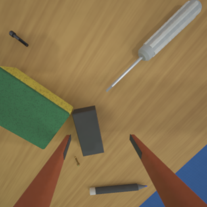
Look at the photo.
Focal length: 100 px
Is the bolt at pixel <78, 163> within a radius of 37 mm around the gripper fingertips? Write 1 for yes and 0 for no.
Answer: 0
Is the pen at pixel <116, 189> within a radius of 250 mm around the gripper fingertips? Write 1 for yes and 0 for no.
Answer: 1
